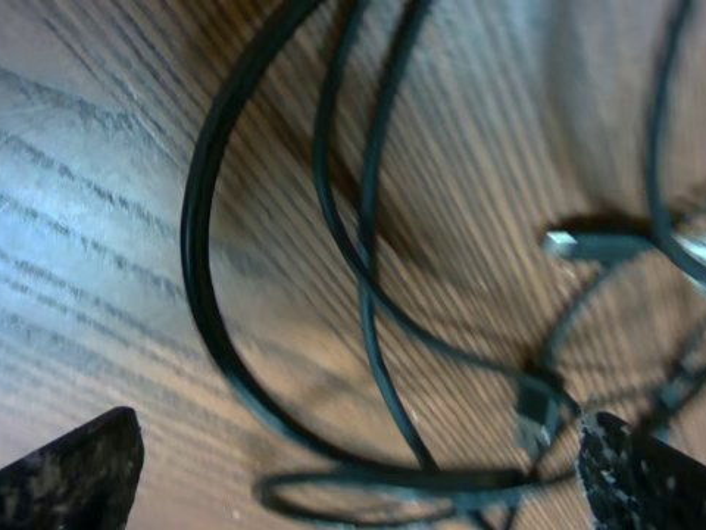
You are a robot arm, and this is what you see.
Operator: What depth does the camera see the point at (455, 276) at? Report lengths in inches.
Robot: About 5.5 in from the camera.
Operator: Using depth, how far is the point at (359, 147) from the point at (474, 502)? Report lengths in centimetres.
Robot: 16.8 cm or so.
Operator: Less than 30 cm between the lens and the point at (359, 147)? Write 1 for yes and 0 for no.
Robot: 1
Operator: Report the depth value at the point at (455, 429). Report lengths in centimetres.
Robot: Looks like 18.2 cm.
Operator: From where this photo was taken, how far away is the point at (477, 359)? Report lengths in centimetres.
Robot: The point at (477, 359) sits about 16.3 cm away.
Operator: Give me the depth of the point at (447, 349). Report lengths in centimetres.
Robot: 15.8 cm from the camera.
